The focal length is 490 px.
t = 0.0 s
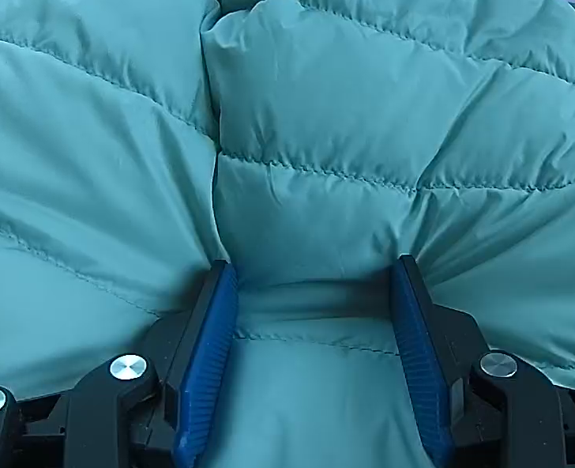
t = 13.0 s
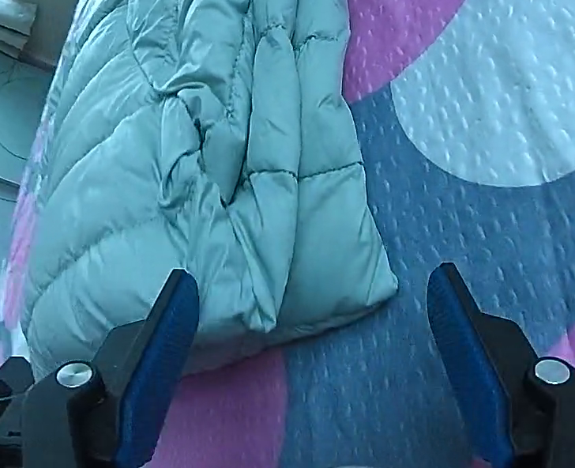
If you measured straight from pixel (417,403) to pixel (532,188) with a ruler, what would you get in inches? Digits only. 2.8
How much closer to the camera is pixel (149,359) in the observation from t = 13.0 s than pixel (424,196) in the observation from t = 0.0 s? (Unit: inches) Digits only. 1.1
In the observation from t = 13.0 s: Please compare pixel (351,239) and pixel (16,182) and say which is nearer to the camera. pixel (351,239)
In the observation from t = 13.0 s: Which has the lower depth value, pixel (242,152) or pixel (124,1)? pixel (242,152)
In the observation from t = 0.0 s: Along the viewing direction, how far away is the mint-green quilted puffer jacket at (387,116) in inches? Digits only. 4.8
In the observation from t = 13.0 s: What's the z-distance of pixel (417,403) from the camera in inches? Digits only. 5.4
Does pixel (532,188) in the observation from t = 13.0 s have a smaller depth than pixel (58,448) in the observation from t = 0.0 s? Nope.
